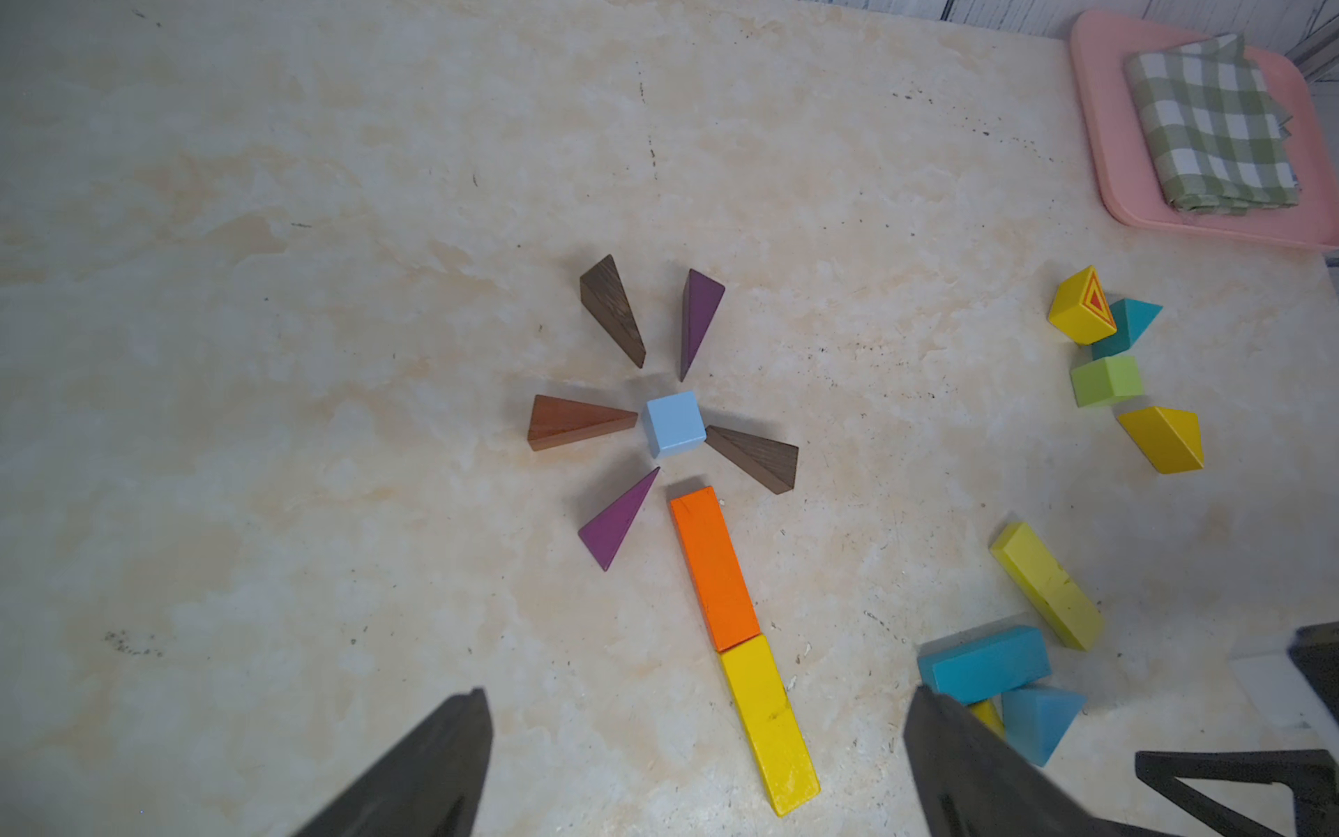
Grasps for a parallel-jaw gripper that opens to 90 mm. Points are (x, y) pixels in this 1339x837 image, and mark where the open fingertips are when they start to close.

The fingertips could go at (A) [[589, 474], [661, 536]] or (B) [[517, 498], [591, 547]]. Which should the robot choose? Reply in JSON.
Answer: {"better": "A", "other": "finger_hits_object"}

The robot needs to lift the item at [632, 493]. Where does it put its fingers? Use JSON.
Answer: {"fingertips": [[587, 494], [646, 530]]}

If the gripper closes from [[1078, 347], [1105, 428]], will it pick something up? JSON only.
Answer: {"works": true}

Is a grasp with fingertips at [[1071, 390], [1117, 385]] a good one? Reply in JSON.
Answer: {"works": true}

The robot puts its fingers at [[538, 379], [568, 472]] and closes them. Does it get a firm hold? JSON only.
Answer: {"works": true}

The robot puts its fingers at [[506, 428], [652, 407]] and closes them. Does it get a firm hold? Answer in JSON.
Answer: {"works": false, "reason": "blocked"}

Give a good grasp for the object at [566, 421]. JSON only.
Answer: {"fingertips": [[573, 386], [588, 456]]}

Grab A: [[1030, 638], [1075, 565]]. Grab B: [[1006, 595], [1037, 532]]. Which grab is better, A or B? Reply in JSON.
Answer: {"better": "B", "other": "blocked"}

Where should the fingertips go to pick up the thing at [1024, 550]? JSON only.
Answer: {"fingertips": [[987, 582], [1075, 571]]}

